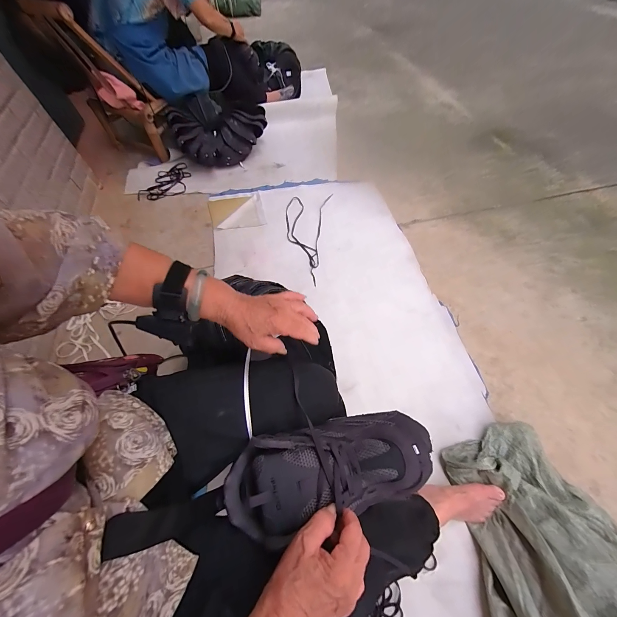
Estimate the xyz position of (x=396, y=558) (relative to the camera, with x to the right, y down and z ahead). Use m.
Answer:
(0.120, 0.341, 0.375)

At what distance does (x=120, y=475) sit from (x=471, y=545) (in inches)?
29.08

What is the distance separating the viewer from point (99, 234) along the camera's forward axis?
0.288 metres

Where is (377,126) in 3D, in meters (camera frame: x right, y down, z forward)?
(0.371, -0.975, 1.468)

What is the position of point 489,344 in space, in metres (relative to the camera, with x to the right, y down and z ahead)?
(0.571, 0.114, 0.865)

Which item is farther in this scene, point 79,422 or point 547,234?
point 547,234

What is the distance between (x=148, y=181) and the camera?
1300mm

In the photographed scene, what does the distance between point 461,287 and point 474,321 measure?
5.75 inches

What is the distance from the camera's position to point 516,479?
2.040 feet

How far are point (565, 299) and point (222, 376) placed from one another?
1.178 metres

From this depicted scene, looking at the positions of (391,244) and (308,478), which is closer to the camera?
(308,478)

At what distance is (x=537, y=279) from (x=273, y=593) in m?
1.209

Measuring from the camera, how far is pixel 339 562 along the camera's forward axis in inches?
10.12

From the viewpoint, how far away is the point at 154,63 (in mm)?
1157

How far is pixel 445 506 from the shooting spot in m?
0.577

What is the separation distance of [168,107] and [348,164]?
865 mm

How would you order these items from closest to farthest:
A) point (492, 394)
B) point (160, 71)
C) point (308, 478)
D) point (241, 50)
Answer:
point (308, 478) < point (492, 394) < point (160, 71) < point (241, 50)

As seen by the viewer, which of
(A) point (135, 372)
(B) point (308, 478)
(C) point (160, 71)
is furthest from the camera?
(C) point (160, 71)

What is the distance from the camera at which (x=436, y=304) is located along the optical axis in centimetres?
93.8

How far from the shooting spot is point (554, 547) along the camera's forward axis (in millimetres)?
554

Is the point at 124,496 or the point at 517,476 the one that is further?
the point at 517,476

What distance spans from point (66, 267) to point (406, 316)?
0.859m

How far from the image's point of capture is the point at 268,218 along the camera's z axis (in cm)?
116.1
